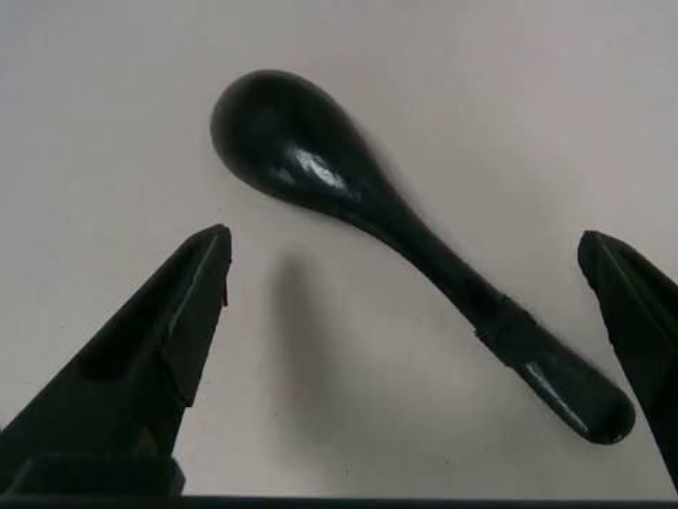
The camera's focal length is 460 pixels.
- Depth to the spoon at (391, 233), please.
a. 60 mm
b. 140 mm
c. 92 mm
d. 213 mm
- b.
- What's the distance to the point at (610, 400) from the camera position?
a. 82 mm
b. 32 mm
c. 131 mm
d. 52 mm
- c.
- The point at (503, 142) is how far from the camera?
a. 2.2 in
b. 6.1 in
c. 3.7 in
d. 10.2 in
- b.
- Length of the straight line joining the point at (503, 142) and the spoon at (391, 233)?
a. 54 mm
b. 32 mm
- a.
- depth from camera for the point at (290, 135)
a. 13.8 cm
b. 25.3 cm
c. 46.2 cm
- a.
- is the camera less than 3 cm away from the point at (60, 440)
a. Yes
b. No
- b.
